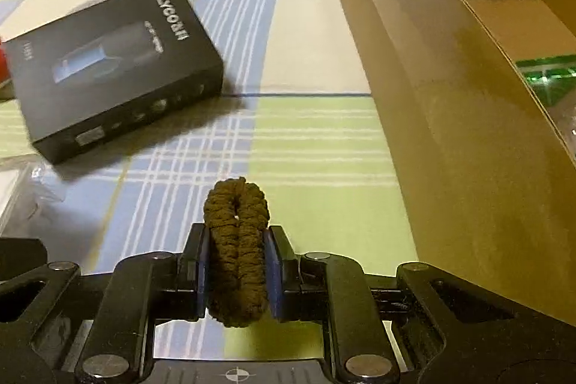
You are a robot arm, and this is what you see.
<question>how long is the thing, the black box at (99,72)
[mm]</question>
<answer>121 mm, roughly.</answer>
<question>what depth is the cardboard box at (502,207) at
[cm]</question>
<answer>The depth is 10.8 cm.</answer>
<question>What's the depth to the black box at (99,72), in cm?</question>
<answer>Somewhere near 25.6 cm.</answer>
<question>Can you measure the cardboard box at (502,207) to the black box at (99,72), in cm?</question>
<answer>Approximately 22.1 cm.</answer>
